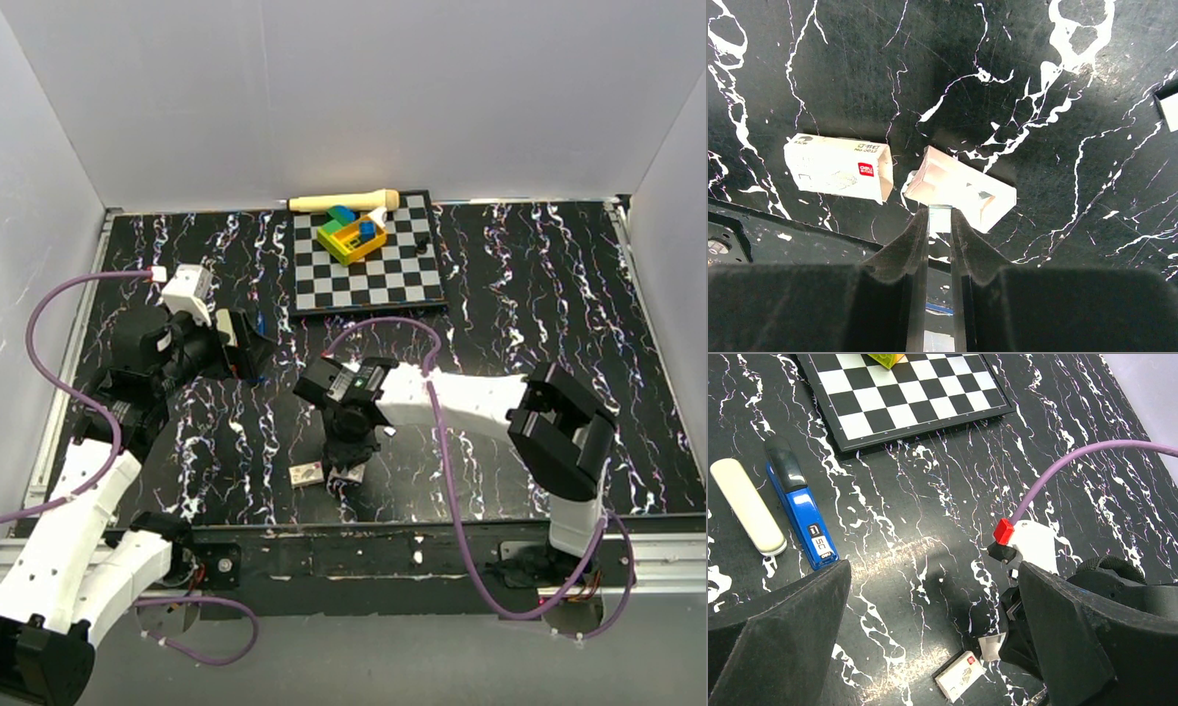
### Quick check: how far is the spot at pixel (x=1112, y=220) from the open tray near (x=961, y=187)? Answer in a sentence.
The estimated distance from the open tray near (x=961, y=187) to the spot at pixel (x=1112, y=220) is 9.2 centimeters.

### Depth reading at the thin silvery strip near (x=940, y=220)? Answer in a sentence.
The thin silvery strip near (x=940, y=220) appears at a camera distance of 15.5 centimeters.

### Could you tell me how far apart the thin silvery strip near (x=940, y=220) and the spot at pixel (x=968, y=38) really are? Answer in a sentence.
Going straight from the thin silvery strip near (x=940, y=220) to the spot at pixel (x=968, y=38) covers 8.9 centimeters.

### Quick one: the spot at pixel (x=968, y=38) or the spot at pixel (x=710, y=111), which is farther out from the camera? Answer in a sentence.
Comparing the spot at pixel (x=968, y=38) and the spot at pixel (x=710, y=111), the more distant object is the spot at pixel (x=710, y=111).

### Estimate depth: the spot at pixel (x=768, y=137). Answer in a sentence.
The spot at pixel (x=768, y=137) lies at roughly 17.2 centimeters from the camera.

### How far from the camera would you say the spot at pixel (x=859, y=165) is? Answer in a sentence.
The spot at pixel (x=859, y=165) has a depth from the camera of 14.9 centimeters.

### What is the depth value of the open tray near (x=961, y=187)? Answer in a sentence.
In camera coordinates, the open tray near (x=961, y=187) has a depth of 15.7 centimeters.

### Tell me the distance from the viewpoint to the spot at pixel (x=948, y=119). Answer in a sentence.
Looking through the camera, the spot at pixel (x=948, y=119) is about 14.3 centimeters away.

